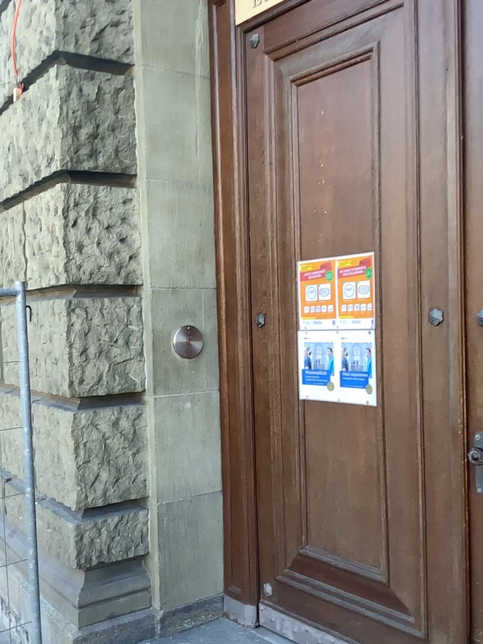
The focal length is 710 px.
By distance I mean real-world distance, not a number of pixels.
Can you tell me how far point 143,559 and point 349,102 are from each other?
7.34 ft

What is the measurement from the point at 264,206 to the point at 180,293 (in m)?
0.57

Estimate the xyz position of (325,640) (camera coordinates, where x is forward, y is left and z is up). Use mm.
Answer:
(3065, -364, -1380)

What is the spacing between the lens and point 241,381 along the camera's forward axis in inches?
135

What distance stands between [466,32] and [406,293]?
92cm

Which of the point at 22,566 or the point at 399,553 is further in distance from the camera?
the point at 22,566

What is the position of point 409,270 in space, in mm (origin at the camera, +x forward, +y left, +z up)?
(2687, -626, 190)

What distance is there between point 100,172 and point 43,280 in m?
0.62

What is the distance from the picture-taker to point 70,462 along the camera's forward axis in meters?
3.16

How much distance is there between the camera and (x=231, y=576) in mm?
3534

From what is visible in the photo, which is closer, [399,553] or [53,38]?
[399,553]

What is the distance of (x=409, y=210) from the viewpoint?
8.79ft

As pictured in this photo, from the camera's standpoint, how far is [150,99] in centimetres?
337

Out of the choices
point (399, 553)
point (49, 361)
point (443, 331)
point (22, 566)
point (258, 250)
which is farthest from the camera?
point (22, 566)

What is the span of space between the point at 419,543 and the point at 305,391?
799 mm

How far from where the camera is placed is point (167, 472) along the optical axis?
338cm

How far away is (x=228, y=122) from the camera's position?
345 centimetres

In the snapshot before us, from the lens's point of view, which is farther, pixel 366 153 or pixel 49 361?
pixel 49 361

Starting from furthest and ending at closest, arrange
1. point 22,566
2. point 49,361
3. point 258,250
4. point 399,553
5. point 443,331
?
point 22,566 > point 258,250 > point 49,361 > point 399,553 > point 443,331

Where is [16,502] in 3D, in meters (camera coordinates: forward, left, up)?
(3.80, 1.22, -0.98)

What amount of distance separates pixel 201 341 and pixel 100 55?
1380 mm

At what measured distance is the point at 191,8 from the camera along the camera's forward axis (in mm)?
3427

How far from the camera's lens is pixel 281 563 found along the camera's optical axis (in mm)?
3271
